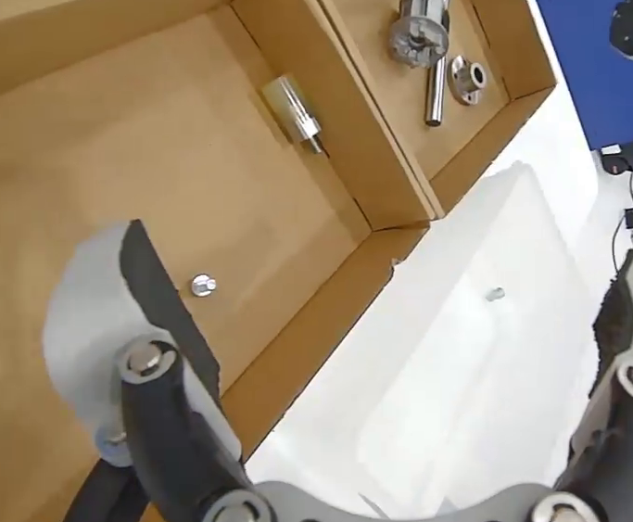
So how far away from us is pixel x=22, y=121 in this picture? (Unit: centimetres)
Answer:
roughly 24.3 centimetres
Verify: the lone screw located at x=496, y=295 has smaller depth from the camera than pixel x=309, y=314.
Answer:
no
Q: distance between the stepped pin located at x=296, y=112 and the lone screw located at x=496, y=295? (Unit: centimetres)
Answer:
roughly 30.5 centimetres
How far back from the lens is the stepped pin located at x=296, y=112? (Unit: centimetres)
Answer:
roughly 31.8 centimetres
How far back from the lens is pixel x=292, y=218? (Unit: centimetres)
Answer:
roughly 33.3 centimetres
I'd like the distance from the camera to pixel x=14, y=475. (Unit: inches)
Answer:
roughly 9.0 inches
